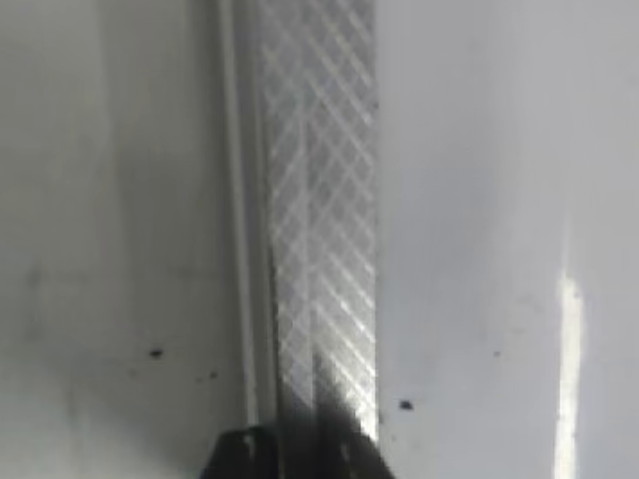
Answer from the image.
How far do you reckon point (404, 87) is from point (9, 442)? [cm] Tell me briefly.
Just about 6.8 cm.
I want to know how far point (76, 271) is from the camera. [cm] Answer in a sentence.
The camera is 10.7 cm from point (76, 271).
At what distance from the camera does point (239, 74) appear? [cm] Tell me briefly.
10.6 cm, roughly.
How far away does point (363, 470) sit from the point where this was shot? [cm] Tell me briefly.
Maybe 10.2 cm.
